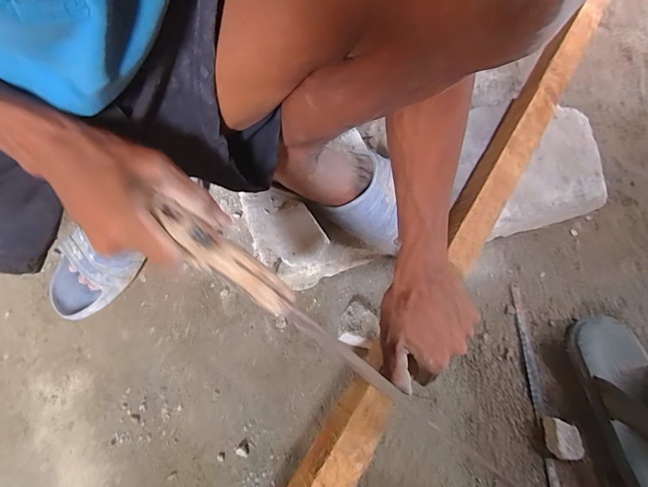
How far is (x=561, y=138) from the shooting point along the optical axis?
60.0cm

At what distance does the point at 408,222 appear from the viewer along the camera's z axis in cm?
36.2

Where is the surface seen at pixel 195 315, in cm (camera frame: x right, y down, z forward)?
(-18.5, 10.1, 54.2)

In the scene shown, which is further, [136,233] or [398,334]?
[398,334]

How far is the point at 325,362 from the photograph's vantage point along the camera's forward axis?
521 mm

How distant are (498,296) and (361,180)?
10.42 inches

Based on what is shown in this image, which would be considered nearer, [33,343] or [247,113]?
[247,113]

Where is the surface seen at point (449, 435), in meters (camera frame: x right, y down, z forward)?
(0.149, 0.230, 0.490)

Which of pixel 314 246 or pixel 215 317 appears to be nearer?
pixel 314 246

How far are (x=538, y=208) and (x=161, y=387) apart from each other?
22.16 inches

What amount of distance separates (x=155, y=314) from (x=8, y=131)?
34.2 centimetres

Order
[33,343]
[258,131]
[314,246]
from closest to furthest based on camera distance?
[258,131]
[314,246]
[33,343]

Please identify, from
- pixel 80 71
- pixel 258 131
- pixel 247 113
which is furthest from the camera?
pixel 258 131

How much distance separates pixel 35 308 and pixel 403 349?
51.4 centimetres

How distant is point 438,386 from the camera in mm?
517

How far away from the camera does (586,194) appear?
565 millimetres

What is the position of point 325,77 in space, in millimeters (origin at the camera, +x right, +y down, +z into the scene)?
(1, -92, 208)

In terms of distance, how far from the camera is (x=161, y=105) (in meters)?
0.305

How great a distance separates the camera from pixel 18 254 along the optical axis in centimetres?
36.8

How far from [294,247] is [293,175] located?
0.281ft

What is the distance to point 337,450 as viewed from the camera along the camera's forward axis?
37.3 cm

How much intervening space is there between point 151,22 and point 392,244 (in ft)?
1.180

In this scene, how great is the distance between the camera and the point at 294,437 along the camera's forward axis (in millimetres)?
480
